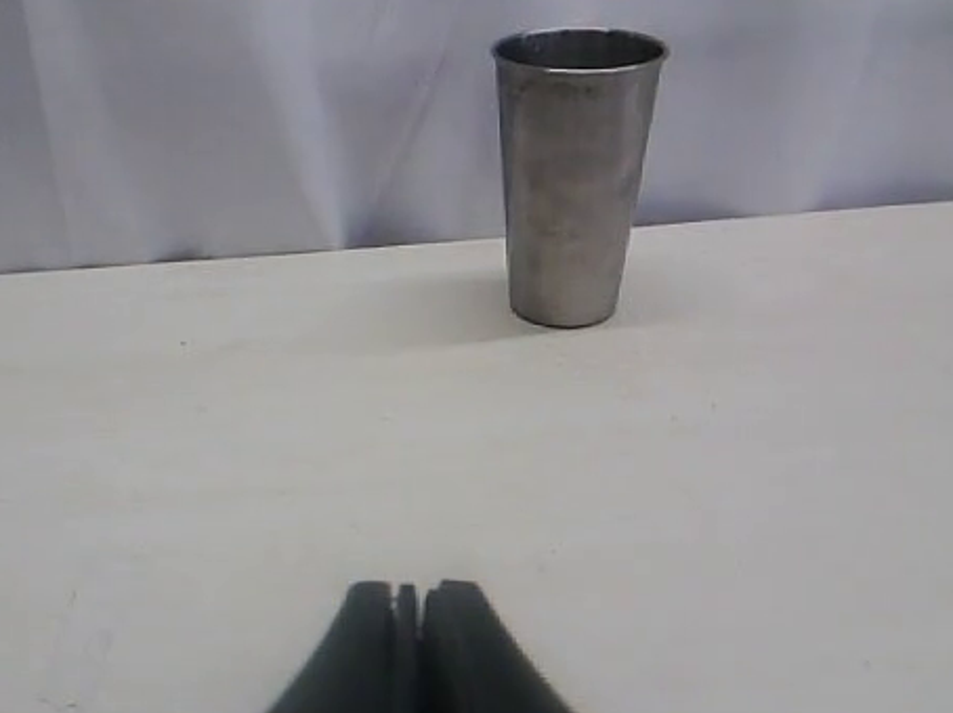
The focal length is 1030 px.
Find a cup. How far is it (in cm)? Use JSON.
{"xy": [574, 87], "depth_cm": 48.7}
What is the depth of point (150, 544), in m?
0.425
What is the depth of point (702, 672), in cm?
35.8
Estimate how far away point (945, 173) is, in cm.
71.8
